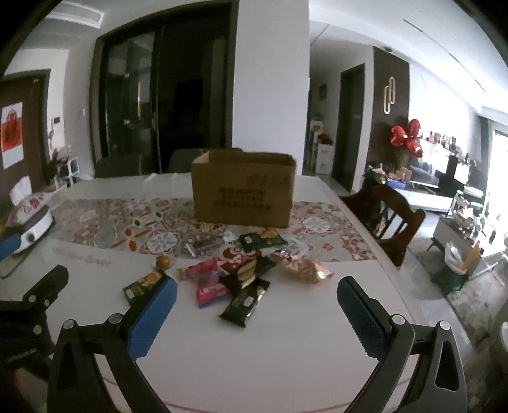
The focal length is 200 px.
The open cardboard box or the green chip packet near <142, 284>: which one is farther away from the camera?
The open cardboard box.
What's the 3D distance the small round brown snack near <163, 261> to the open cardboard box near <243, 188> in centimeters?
22.2 cm.
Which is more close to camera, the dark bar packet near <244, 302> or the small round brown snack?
The dark bar packet.
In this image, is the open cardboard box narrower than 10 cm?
No.
